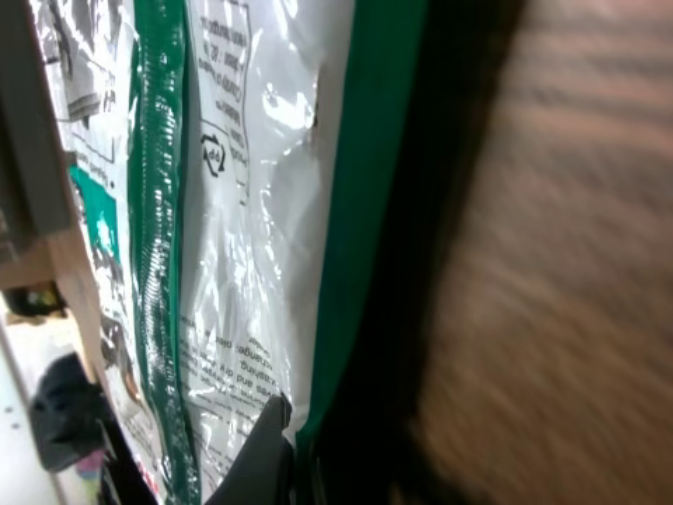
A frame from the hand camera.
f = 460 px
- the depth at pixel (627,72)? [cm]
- 3.8cm
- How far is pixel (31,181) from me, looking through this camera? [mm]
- 334mm
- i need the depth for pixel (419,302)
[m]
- 0.063m
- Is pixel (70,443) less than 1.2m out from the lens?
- no
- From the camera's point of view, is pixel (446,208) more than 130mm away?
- no
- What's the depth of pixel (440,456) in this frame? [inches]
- 2.7in
